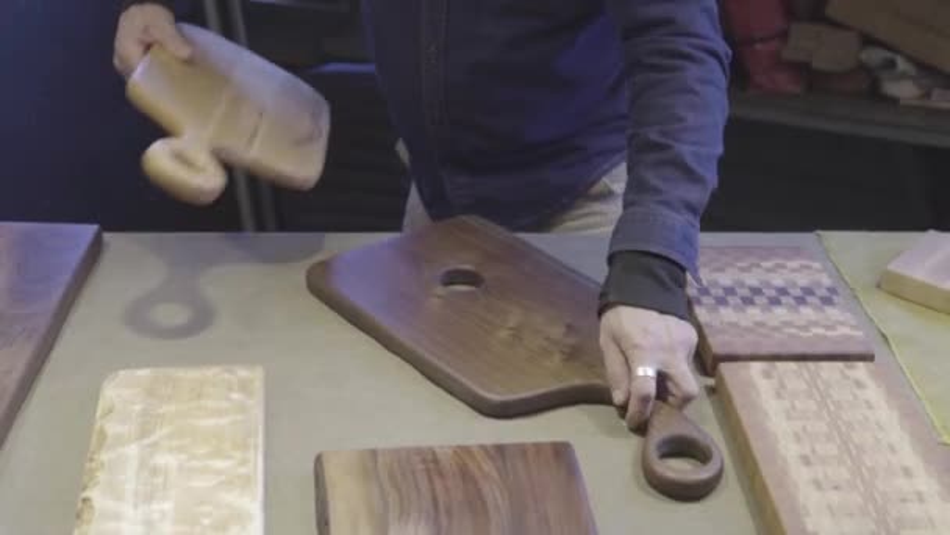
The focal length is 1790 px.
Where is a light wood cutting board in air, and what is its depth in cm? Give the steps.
Position in the image: (227, 118)
Endpoints: (127, 88), (325, 147)
Size in the image = √((325 - 127)² + (147 - 88)²) = 207 px
Actual size ≈ 23.3 cm
Depth = focal length · actual size / size in the image = 1790 · 23.3 / 207 = 201.5 cm
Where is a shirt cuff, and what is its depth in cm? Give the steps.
Position in the image: (646, 283)
Endpoints: (607, 276), (685, 291)
Size in the image = √((685 - 607)² + (291 - 276)²) = 79 px
Actual size ≈ 8.3 cm
Depth = focal length · actual size / size in the image = 1790 · 8.3 / 79 = 188.1 cm
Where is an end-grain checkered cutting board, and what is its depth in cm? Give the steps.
Position in the image: (771, 308)
Endpoints: (689, 287), (867, 340)
Size in the image = √((867 - 689)² + (340 - 287)²) = 186 px
Actual size ≈ 21.0 cm
Depth = focal length · actual size / size in the image = 1790 · 21.0 / 186 = 202.1 cm
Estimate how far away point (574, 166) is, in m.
2.305
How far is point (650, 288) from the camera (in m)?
1.869
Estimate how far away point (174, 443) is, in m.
1.760
